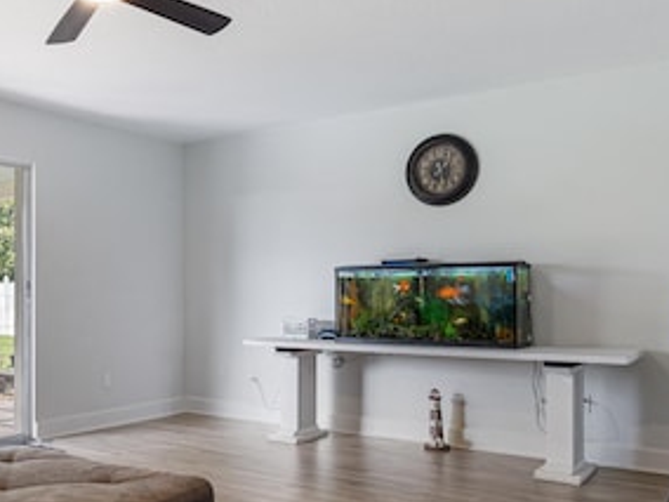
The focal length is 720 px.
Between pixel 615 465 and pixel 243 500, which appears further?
pixel 615 465

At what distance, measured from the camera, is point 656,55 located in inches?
194

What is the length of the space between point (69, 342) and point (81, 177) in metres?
1.33

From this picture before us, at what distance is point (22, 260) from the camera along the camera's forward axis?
5.17m

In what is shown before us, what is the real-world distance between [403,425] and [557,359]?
144 cm

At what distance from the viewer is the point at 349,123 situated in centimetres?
599

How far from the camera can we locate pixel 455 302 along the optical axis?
205 inches

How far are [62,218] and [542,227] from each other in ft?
11.4

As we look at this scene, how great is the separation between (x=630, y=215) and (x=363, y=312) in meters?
1.77

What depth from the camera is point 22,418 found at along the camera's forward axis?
16.6ft

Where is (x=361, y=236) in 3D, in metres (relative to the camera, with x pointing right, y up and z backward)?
(0.17, 0.10, -5.87)

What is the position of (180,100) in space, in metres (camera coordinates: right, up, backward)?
(-1.13, 1.09, -5.19)

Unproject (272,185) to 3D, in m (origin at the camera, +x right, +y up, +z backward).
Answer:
(-0.57, 0.56, -6.28)

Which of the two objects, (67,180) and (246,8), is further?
(67,180)

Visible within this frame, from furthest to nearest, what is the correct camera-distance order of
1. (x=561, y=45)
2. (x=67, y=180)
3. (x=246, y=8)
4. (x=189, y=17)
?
(x=67, y=180) > (x=561, y=45) > (x=246, y=8) > (x=189, y=17)

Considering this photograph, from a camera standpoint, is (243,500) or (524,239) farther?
(524,239)

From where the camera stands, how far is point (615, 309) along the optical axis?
201 inches

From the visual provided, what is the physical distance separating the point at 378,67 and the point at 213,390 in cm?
323

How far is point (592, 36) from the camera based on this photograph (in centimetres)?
447

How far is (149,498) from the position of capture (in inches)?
92.1

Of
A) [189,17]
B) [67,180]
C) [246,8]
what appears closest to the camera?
[189,17]

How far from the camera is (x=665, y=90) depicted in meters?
5.07

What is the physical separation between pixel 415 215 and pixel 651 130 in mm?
1526
